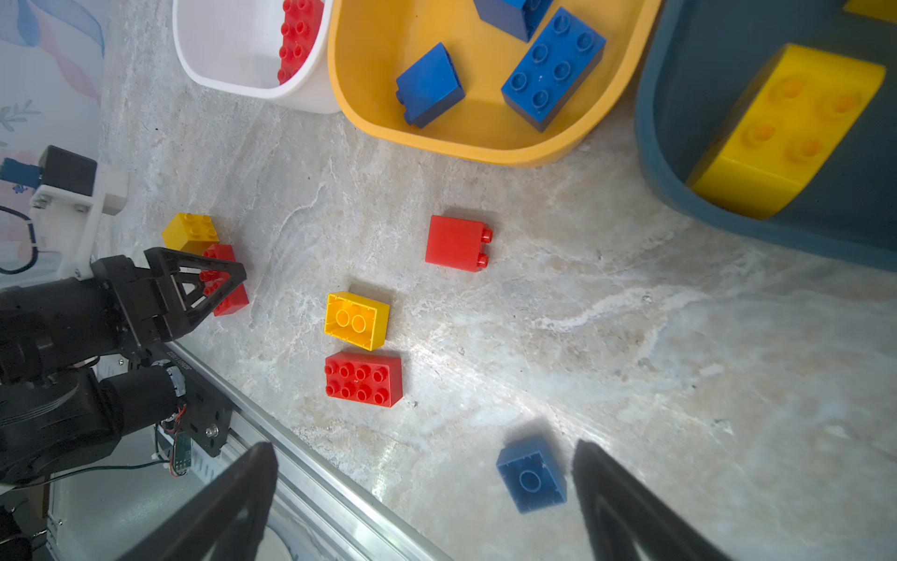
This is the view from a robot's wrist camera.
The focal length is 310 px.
Which side of the blue lego @ 565,53 would I tap, left or right as seen in the image, to move it farther from the red lego @ 362,377? Format: JSON
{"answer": "left"}
After rotating the picture a whole turn, is the red lego @ 362,377 on the left or right of the blue lego @ 565,53? Format: JSON
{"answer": "left"}
